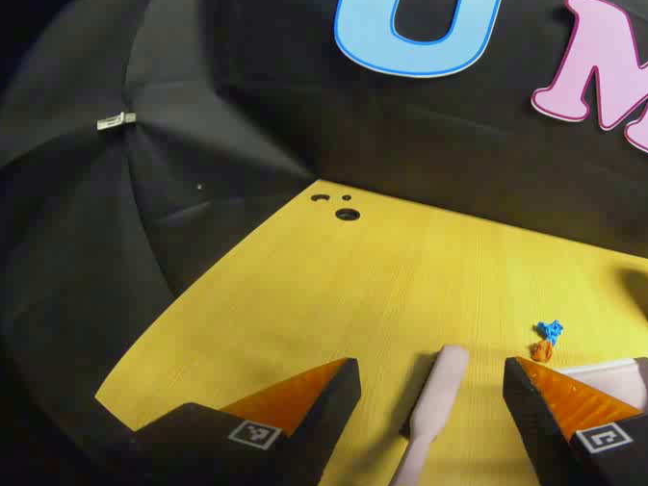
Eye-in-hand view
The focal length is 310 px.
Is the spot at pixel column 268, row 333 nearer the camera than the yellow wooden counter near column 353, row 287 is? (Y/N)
Y
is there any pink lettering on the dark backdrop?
Yes, there's a pink letter at the upper right.
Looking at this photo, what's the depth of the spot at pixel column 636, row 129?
I'd say 30.7 cm.
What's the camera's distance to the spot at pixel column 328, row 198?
Estimated at 67.1 cm.
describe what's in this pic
A gripper with two orange-padded fingers is over a yellow wood-grain surface with a pale pinkish handled object and small blue and orange bits on it, with dark sheeting and big letters behind.
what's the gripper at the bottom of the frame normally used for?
It's used for grasping and moving objects.
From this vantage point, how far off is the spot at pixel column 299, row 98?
61.7 cm from the camera.
